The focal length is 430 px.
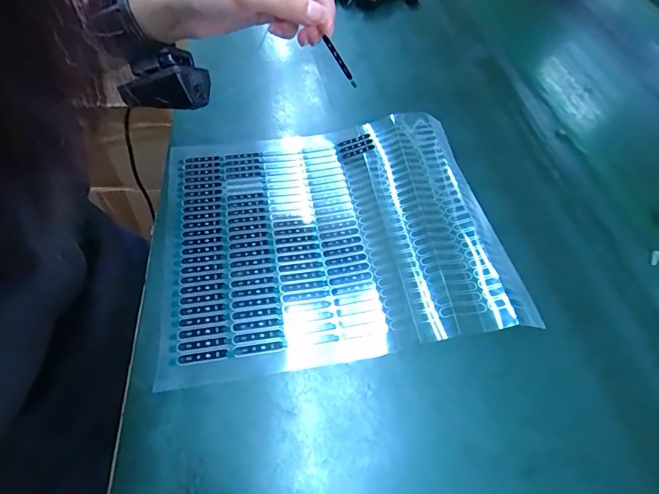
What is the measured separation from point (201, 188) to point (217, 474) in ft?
0.760

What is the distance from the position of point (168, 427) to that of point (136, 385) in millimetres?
36

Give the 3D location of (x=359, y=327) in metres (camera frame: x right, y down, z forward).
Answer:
(0.021, 0.056, 0.297)

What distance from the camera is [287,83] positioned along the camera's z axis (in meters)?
0.500

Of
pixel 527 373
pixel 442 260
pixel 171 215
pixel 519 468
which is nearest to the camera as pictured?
pixel 519 468

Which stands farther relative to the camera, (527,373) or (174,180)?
(174,180)

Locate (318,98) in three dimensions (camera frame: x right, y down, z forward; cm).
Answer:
(-1.3, -17.0, 49.0)

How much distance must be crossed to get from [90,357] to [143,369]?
58 mm

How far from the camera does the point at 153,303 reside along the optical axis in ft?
1.003

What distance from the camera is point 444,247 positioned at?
330 millimetres

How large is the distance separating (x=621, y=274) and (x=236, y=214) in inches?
12.53

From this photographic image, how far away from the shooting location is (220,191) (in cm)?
38.1

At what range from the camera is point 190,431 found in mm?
256

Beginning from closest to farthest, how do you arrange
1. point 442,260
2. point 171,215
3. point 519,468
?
point 519,468 < point 442,260 < point 171,215

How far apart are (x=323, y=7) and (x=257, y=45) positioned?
0.857ft

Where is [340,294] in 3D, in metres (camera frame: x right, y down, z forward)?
(0.008, 0.035, 0.317)

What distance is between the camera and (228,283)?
0.321m

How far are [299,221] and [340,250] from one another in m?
0.046

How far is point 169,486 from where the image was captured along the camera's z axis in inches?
9.31

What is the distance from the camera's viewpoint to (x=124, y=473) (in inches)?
9.39

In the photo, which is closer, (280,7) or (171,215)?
(280,7)

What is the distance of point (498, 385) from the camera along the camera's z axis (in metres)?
0.277
